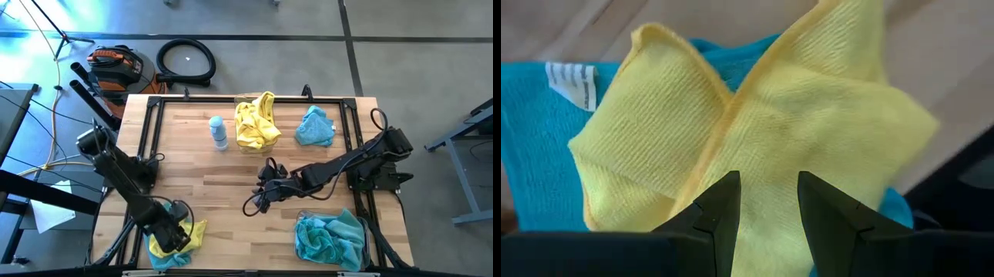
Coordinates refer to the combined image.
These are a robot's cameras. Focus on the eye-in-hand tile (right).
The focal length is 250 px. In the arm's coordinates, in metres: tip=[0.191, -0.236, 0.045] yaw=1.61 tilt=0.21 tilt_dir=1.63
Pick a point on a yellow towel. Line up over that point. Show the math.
Yellow towel: at (755, 115)
Spot straight below the gripper: (764, 171)
Gap right in the image ~ -0.003 m
Gap up in the image ~ 0.027 m
Image right, in the arm's axes = (cos(yaw), sin(yaw)) = (cos(1.61), sin(1.61)) = (-0.039, 0.999)
Image up, in the arm's axes = (-sin(yaw), cos(yaw)) = (-0.999, -0.039)
Move = gap right * image right + gap up * image up = -0.003 * (-0.039, 0.999) + 0.027 * (-0.999, -0.039) = (-0.027, -0.004) m
Target = tip + move = (0.191, -0.236) + (-0.027, -0.004) = (0.164, -0.240) m
Length of the move = sqrt((-0.027)**2 + (-0.004)**2) = 0.027 m
Lined up before moving (within 0.02 m)? 0.027 >= 0.02, so no
